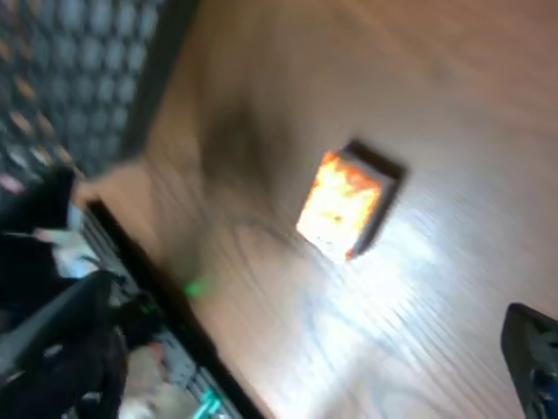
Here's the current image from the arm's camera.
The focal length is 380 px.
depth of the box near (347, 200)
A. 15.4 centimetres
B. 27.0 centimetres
B.
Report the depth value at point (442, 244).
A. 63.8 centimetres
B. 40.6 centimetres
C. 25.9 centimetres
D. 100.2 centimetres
C.
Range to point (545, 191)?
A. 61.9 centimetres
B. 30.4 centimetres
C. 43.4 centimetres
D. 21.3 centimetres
D.
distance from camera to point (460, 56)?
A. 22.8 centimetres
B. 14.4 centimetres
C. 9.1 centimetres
A.
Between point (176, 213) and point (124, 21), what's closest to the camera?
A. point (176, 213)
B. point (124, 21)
B.
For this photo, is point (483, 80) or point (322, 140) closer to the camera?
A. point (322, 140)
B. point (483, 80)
B.
